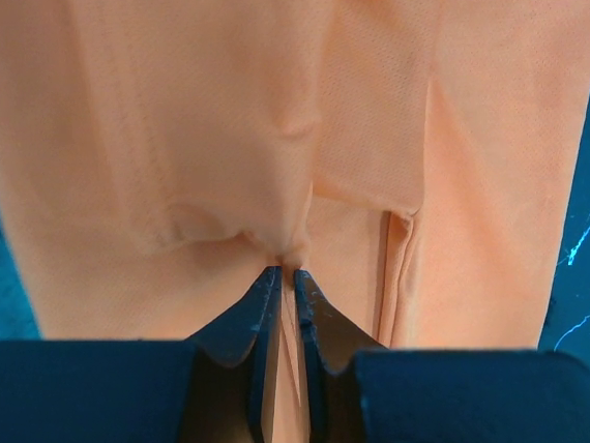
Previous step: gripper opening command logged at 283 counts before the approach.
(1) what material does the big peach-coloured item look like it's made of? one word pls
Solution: Fabric
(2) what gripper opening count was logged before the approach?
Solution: 283 counts
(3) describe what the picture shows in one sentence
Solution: A dark two-fingered gripper is at a fold of peach-orange cloth spread over a dark blue surface with light streaks.
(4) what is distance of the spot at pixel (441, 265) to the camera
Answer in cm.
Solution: The camera is 18.5 cm from the spot at pixel (441, 265).
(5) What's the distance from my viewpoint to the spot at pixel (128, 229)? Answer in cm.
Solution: Close to 14.0 cm.
